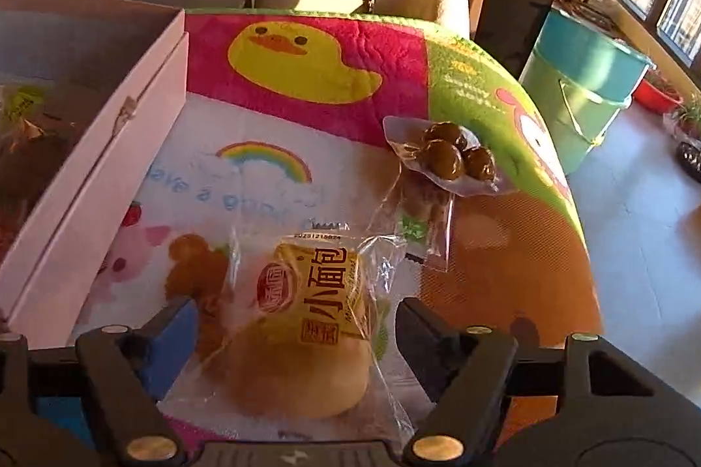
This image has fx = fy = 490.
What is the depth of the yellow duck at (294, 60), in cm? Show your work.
True span: about 12.2 cm
Endpoints: (234, 40), (378, 88)
Span in pixels = sqrt((378 - 234)^2 + (88 - 40)^2) = 152 px
Distance from the camera = focal length * true span / span in pixels = 490 * 12.2 / 152 = 39.3 cm
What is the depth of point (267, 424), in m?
0.17
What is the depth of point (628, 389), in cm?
6.6
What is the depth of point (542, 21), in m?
1.09
